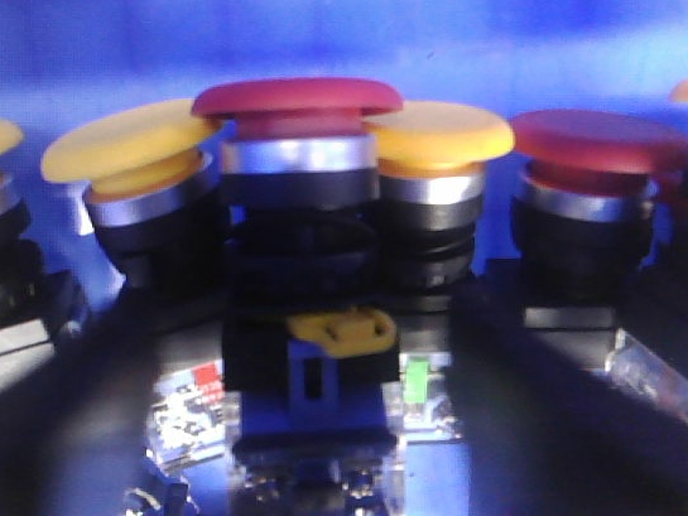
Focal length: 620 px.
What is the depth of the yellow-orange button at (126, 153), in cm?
12.3
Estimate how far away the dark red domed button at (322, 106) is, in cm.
10.7
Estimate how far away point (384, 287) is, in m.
0.14
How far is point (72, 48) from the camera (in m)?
0.14
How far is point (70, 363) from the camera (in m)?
0.09
